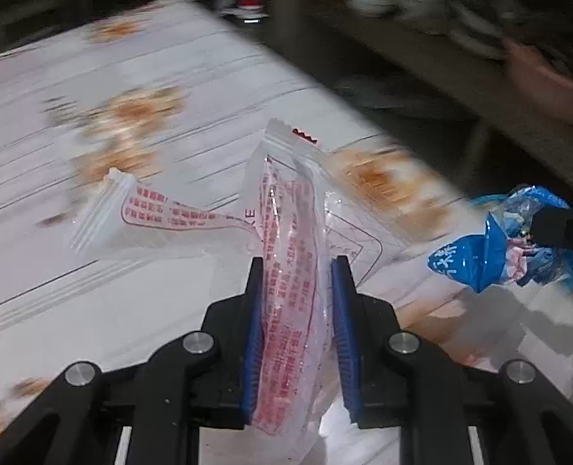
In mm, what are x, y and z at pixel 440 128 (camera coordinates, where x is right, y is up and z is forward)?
(495, 321, 1126)

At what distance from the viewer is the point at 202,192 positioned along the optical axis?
282 millimetres

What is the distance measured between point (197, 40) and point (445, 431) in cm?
51.7

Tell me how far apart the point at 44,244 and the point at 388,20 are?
0.878 metres

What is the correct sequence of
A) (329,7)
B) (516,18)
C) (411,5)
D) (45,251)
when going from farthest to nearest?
(329,7)
(411,5)
(516,18)
(45,251)

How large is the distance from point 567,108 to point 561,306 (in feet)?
1.718

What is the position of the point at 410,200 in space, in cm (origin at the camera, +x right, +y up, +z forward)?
(9.3, 2.3, 28.0)

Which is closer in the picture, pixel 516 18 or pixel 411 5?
pixel 516 18

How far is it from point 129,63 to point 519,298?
1.576 feet

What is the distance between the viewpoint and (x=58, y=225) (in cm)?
25.3

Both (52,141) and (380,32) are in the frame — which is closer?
(52,141)

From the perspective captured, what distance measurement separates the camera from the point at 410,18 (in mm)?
778

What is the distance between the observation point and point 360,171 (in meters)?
0.299

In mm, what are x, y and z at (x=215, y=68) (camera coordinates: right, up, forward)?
(-82, 185, 406)

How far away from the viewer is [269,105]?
357 millimetres

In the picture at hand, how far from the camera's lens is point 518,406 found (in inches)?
2.41

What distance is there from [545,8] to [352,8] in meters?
0.496

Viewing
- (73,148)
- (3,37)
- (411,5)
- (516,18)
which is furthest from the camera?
(3,37)

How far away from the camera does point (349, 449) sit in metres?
0.173

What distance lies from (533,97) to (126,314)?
732 mm

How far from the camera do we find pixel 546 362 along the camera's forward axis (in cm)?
19.4

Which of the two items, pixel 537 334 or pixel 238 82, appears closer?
pixel 537 334

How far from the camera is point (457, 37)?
0.724 metres
